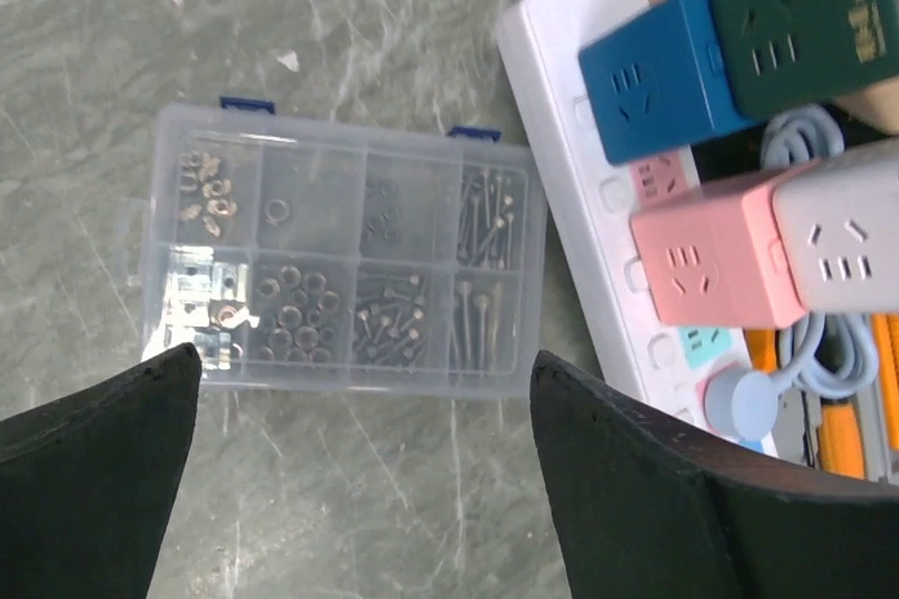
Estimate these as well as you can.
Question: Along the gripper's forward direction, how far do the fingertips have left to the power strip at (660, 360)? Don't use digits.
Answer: three inches

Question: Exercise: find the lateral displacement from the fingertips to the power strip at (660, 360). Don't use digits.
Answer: six inches to the right

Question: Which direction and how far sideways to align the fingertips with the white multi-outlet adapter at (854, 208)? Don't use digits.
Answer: seven inches to the right

